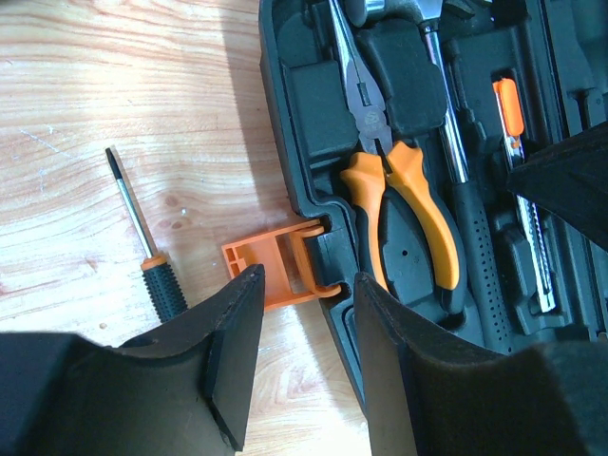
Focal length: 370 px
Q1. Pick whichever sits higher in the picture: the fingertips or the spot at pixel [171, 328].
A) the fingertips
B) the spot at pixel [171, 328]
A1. A

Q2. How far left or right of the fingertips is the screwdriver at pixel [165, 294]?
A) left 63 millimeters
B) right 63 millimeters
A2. A

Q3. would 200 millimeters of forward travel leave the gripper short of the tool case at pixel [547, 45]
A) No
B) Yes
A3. A

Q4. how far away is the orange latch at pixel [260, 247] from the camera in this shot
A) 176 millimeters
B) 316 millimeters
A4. A

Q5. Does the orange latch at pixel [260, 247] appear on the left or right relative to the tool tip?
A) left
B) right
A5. A

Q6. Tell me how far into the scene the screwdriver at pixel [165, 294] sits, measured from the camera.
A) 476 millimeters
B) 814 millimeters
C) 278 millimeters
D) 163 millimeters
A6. D

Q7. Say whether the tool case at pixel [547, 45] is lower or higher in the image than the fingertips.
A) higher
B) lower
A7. A

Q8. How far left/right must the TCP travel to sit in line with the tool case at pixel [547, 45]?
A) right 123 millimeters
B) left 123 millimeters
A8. A

